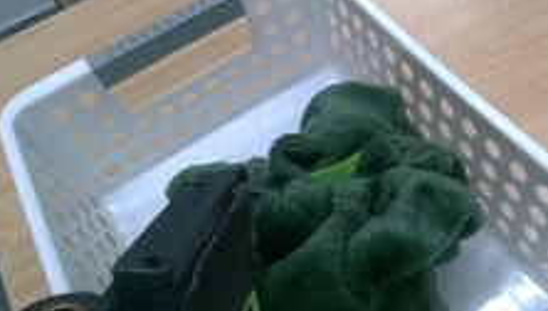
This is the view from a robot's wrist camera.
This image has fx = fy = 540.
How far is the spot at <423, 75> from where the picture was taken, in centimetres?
~22.5 cm

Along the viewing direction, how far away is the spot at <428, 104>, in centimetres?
~23.5 cm

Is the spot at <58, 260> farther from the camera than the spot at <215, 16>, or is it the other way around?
the spot at <215, 16>

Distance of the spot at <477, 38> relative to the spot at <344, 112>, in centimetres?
~12.8 cm

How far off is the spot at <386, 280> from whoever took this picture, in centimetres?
~17.5 cm

